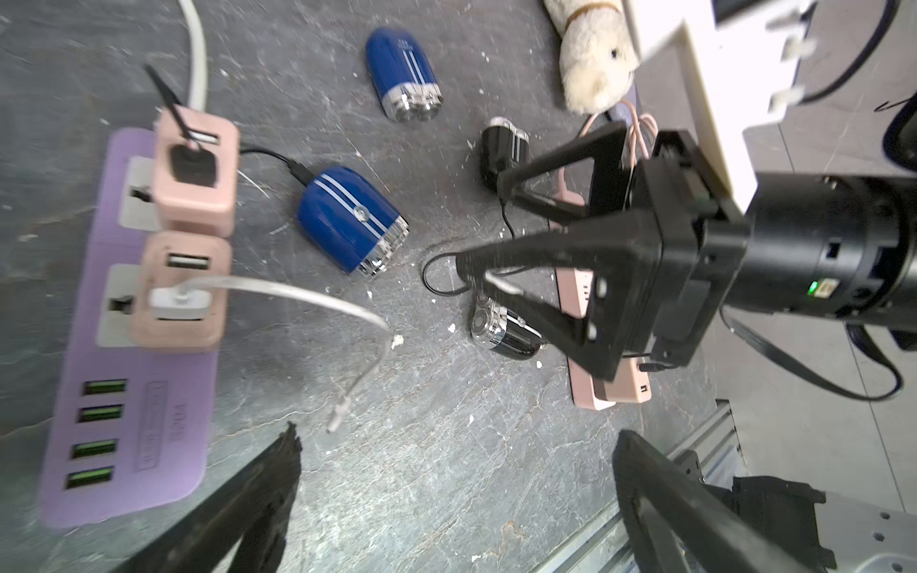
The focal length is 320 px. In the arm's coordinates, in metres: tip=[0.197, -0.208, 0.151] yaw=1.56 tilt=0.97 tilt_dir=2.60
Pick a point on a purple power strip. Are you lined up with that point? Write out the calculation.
Purple power strip: at (124, 396)
Spot straight below the gripper: (325, 419)
Offset right in the image ~ -0.091 m
Offset up in the image ~ 0.015 m
Image right, in the arm's axes = (cos(yaw), sin(yaw)) = (cos(1.56), sin(1.56)) = (0.011, 1.000)
Image up, in the arm's axes = (-sin(yaw), cos(yaw)) = (-1.000, 0.011)
Move = offset right * image right + offset up * image up = -0.091 * (0.011, 1.000) + 0.015 * (-1.000, 0.011) = (-0.016, -0.091) m
Goal = tip + move = (0.197, -0.208) + (-0.016, -0.091) = (0.181, -0.299) m
Length of the move = sqrt((-0.016)**2 + (-0.091)**2) = 0.092 m
Lined up (within 0.02 m)? 0.092 >= 0.02, so no
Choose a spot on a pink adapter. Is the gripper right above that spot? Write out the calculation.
Pink adapter: at (194, 170)
Spot straight below the gripper: (325, 419)
Offset right in the image ~ -0.081 m
Offset up in the image ~ 0.088 m
Image right, in the arm's axes = (cos(yaw), sin(yaw)) = (cos(1.56), sin(1.56)) = (0.011, 1.000)
Image up, in the arm's axes = (-sin(yaw), cos(yaw)) = (-1.000, 0.011)
Move = offset right * image right + offset up * image up = -0.081 * (0.011, 1.000) + 0.088 * (-1.000, 0.011) = (-0.089, -0.080) m
Goal = tip + move = (0.197, -0.208) + (-0.089, -0.080) = (0.108, -0.288) m
Length of the move = sqrt((-0.089)**2 + (-0.080)**2) = 0.120 m
Lined up (within 0.02 m)? 0.120 >= 0.02, so no
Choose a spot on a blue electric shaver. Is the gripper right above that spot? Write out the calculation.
Blue electric shaver: at (350, 217)
Spot straight below the gripper: (325, 419)
Offset right in the image ~ -0.007 m, ignoring height (the point only appears right of the landing spot because of the viewpoint)
Offset up in the image ~ 0.115 m
Image right, in the arm's axes = (cos(yaw), sin(yaw)) = (cos(1.56), sin(1.56)) = (0.011, 1.000)
Image up, in the arm's axes = (-sin(yaw), cos(yaw)) = (-1.000, 0.011)
Move = offset right * image right + offset up * image up = -0.007 * (0.011, 1.000) + 0.115 * (-1.000, 0.011) = (-0.115, -0.006) m
Goal = tip + move = (0.197, -0.208) + (-0.115, -0.006) = (0.082, -0.214) m
Length of the move = sqrt((-0.115)**2 + (-0.006)**2) = 0.115 m
Lined up (within 0.02 m)? 0.115 >= 0.02, so no
